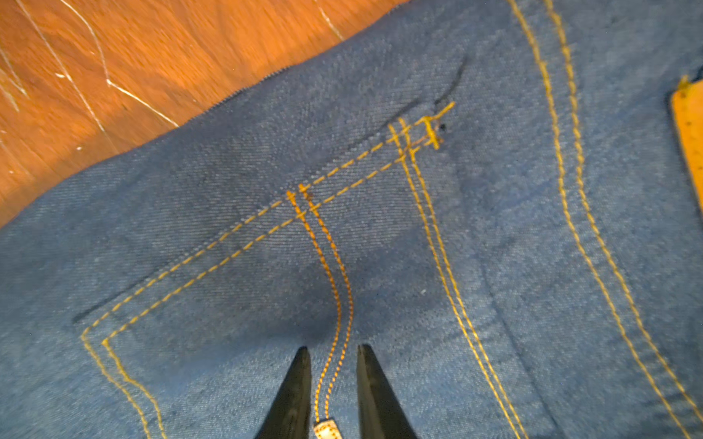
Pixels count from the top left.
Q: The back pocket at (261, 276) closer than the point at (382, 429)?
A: No.
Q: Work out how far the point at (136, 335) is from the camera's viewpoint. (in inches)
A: 4.0 in.
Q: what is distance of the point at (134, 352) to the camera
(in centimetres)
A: 10.1 cm.
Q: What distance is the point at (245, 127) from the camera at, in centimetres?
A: 9.3 cm.
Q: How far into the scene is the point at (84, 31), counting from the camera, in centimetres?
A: 10.0 cm.
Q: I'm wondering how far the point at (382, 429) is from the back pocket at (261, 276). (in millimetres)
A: 65 mm.
